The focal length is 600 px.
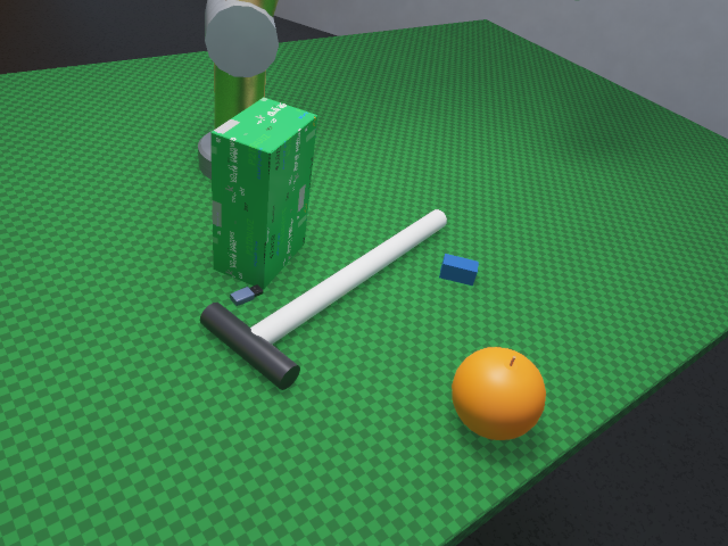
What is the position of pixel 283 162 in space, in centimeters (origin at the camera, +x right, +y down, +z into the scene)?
(-7.6, -10.6, 57.6)

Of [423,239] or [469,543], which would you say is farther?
[469,543]

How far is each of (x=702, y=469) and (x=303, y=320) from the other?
1184mm

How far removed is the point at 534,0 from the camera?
8.664 ft

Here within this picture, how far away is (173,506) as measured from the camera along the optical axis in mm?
455

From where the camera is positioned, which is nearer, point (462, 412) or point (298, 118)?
point (462, 412)

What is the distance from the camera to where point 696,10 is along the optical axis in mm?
2408

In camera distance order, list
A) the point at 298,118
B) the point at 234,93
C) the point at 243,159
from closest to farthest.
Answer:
the point at 243,159 → the point at 298,118 → the point at 234,93

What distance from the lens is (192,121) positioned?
0.907 meters

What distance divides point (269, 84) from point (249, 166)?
0.536m

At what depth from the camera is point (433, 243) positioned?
75.9 centimetres

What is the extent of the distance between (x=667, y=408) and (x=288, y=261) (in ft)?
3.938

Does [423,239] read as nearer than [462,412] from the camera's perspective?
No

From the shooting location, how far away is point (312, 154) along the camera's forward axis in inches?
25.09

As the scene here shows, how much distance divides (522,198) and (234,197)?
458mm

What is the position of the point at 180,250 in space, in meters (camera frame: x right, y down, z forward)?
(-0.206, -0.025, 0.679)

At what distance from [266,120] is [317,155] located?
0.298 m

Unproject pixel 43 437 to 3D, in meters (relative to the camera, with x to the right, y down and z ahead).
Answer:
(-0.256, 0.131, 0.483)

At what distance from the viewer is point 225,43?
673 mm

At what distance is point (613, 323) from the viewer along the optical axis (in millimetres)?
692

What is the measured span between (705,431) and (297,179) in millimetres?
1299

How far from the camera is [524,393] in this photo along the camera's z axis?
0.501m

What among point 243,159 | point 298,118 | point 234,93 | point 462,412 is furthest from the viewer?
point 234,93
